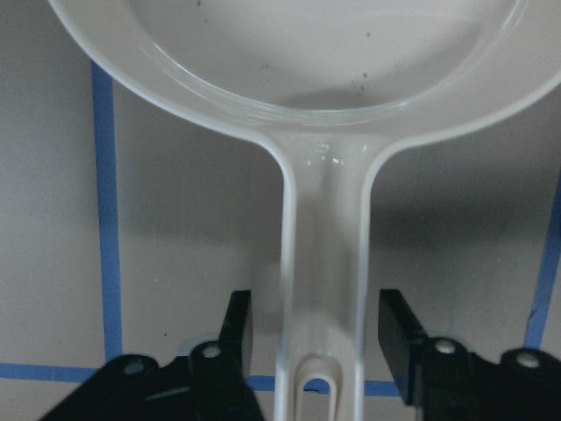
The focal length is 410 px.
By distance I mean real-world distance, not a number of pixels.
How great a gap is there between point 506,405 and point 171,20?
191 mm

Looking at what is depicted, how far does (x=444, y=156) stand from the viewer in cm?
20.9

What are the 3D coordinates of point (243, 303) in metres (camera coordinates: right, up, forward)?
(-0.015, -0.031, 0.136)

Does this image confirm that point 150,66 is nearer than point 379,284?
Yes

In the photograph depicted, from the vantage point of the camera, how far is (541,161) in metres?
0.21

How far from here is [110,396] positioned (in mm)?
91

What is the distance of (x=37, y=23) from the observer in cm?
19.0

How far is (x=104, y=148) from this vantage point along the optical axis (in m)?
0.20

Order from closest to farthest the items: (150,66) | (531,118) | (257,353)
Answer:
(150,66) < (531,118) < (257,353)

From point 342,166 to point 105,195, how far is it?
0.416ft

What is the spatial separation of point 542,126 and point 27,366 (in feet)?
1.00

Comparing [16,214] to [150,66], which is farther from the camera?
[16,214]

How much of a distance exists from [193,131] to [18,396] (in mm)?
183

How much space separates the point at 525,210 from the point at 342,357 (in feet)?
0.44

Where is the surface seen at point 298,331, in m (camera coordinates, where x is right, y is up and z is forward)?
(0.004, -0.047, 0.158)

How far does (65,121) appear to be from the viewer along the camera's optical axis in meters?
0.20

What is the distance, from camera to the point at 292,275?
0.515 ft

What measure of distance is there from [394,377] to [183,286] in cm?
12.7

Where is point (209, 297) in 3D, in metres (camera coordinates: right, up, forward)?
(-0.043, -0.048, 0.223)

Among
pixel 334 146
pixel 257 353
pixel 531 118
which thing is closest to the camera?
pixel 334 146

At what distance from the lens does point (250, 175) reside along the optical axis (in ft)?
0.68

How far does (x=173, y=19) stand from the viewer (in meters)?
0.19

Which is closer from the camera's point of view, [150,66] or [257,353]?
[150,66]
